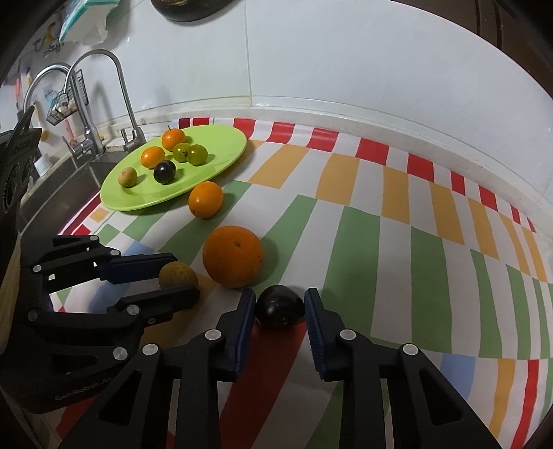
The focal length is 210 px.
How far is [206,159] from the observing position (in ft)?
0.81

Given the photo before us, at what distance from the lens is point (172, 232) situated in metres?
0.18

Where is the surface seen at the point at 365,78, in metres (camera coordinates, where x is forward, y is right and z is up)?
(0.214, 0.117, 0.217)

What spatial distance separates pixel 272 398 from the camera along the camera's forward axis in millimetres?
94

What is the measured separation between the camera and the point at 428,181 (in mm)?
228

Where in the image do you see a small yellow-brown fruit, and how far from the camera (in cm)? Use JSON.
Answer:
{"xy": [177, 275], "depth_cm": 12.5}

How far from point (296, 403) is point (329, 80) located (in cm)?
35.1

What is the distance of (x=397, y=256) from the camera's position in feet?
0.51

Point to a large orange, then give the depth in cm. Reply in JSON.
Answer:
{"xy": [232, 256], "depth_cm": 12.4}

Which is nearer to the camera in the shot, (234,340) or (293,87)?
(234,340)

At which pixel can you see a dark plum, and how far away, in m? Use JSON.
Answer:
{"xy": [280, 307], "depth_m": 0.111}

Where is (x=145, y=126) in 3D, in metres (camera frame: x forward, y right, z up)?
(0.394, -0.329, 0.273)

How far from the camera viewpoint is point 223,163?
0.22 meters

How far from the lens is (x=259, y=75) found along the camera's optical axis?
0.861ft

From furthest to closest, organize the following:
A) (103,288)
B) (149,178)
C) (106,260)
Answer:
(149,178) > (103,288) > (106,260)

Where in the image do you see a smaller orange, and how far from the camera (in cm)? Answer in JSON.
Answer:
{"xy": [205, 199], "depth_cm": 17.3}

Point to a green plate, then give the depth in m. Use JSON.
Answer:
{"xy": [221, 145], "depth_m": 0.273}

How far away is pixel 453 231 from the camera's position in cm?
17.1

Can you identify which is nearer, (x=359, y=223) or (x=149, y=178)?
(x=359, y=223)

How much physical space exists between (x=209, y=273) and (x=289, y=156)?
0.630 ft

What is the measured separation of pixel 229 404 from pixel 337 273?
11.3 cm

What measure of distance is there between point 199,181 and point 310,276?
137 millimetres
